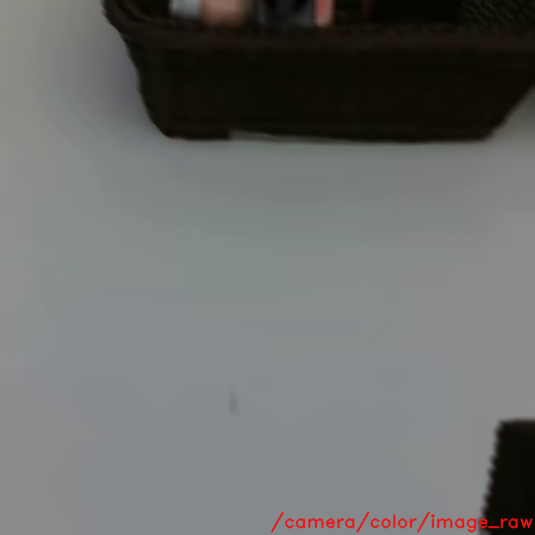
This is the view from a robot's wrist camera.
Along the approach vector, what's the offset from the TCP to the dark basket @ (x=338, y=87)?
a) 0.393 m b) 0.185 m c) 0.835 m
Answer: a
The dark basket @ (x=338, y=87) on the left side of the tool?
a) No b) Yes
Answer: a
